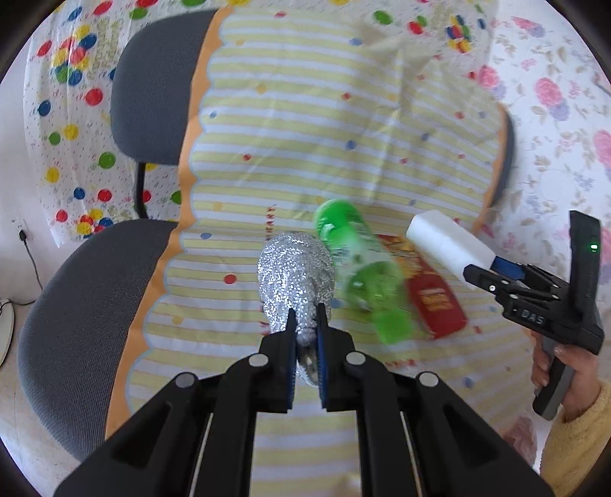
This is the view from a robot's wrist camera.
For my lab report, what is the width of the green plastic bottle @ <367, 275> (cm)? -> The green plastic bottle @ <367, 275>: about 5.9 centimeters.
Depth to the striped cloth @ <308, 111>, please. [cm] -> The camera is 26.5 centimeters from the striped cloth @ <308, 111>.
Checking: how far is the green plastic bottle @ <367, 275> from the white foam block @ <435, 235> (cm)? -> approx 8.7 centimeters
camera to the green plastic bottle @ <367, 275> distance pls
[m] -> It's roughly 0.217 meters from the lens.
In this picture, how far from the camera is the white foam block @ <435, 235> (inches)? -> I'd estimate 8.6 inches.
